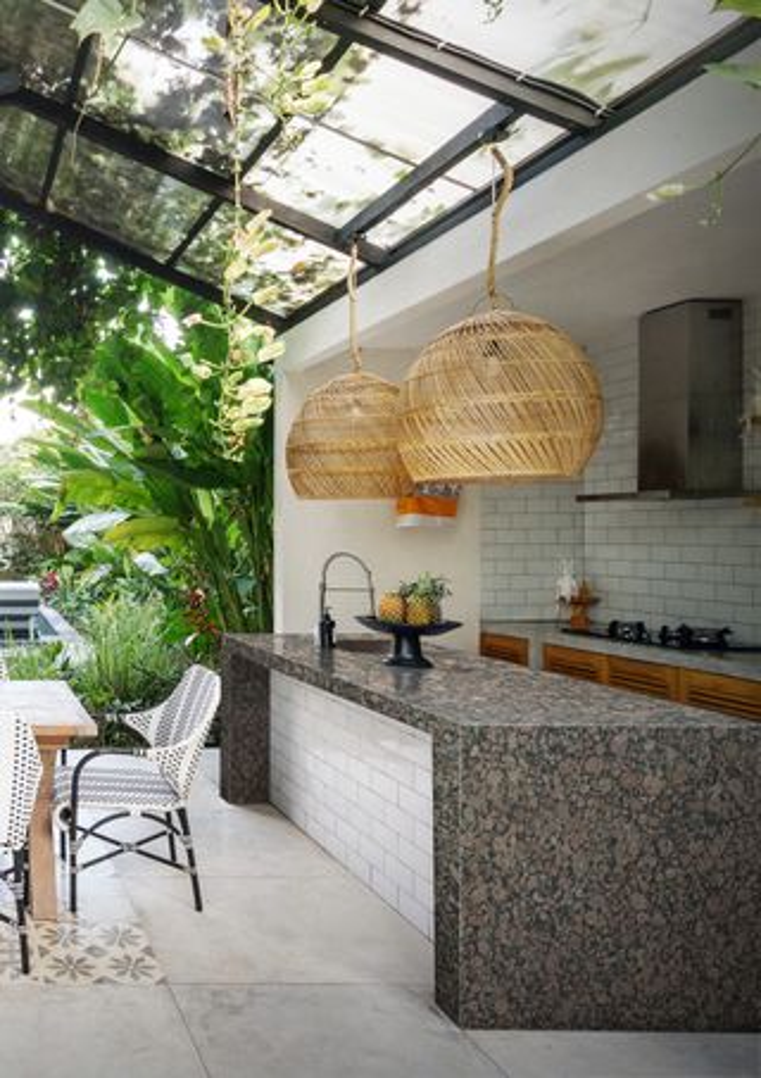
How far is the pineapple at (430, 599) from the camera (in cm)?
514.1
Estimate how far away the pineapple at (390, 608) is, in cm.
514.1
